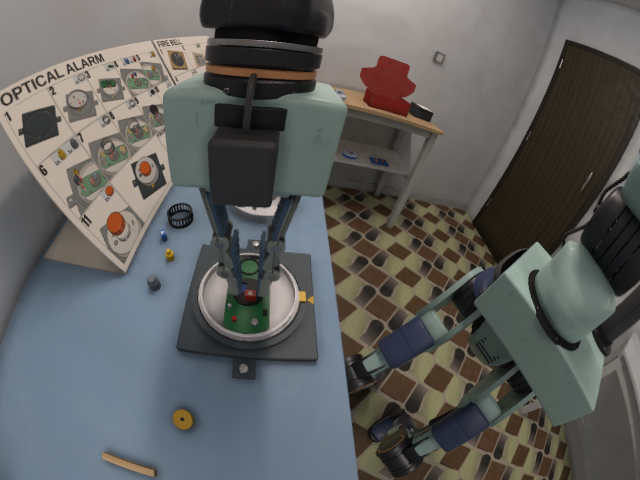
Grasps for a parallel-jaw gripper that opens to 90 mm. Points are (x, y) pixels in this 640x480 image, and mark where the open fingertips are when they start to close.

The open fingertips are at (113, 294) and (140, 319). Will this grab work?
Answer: No

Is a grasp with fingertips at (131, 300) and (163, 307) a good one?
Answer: No

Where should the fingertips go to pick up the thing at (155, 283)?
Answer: [[143, 292], [166, 278]]

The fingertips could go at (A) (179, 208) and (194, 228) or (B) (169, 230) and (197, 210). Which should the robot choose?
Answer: B

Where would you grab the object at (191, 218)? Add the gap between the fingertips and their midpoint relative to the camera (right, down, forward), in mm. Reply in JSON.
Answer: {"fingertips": [[169, 231], [198, 211]], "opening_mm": 60, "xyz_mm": [-210, -30, 342]}

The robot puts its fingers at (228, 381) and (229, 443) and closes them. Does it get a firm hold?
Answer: No

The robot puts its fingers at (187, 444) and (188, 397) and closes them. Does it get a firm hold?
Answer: Yes

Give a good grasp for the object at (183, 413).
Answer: [[184, 439], [187, 401]]

